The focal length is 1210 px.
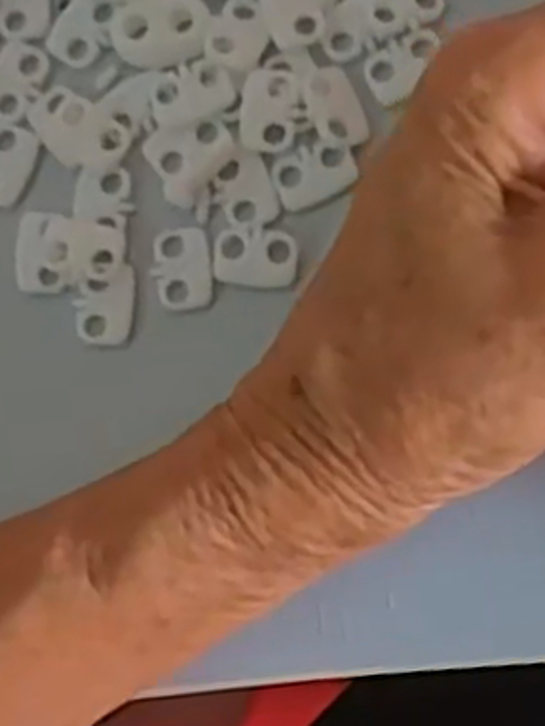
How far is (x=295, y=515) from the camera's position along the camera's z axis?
0.210 meters

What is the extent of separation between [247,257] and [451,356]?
0.083 metres

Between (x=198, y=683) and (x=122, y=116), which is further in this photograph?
(x=122, y=116)

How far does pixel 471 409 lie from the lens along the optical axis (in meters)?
0.196

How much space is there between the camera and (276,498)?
0.209 metres

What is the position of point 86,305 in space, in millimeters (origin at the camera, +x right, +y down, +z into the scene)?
(-40, -12, 272)

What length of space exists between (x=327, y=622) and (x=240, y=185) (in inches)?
3.81

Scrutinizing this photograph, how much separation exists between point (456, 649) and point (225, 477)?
8.0cm

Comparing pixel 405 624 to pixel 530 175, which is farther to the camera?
pixel 405 624

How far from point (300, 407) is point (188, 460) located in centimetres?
2.4

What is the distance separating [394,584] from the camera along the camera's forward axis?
256 mm

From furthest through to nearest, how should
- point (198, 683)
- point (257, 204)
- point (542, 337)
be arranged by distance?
point (257, 204) > point (198, 683) > point (542, 337)

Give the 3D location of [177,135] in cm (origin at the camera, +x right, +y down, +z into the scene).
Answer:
(-2.0, -4.9, 27.5)

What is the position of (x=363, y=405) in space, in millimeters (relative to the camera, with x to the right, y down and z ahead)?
(15, 7, 203)

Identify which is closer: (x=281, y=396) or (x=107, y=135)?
(x=281, y=396)

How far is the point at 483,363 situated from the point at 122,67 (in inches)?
5.00

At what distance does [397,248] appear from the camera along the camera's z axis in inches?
7.94

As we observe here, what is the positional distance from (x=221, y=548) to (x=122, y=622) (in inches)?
0.91

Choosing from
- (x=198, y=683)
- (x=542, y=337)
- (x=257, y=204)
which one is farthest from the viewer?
(x=257, y=204)

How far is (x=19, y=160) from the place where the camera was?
28.1 centimetres

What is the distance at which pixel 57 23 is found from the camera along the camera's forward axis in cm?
28.5

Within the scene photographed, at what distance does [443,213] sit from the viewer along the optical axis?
0.199 metres

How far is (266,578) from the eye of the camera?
224 millimetres
